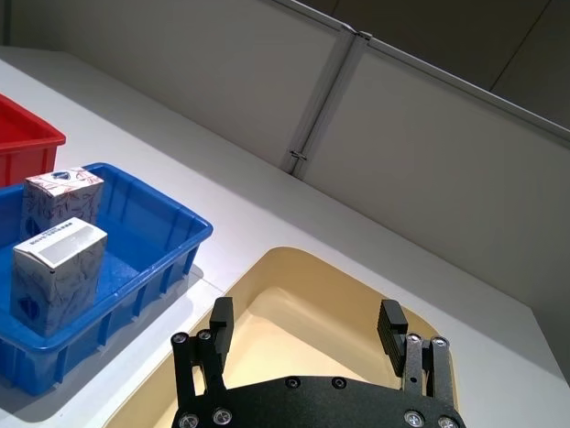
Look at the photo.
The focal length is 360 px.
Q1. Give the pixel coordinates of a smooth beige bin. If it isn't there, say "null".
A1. (293,285)

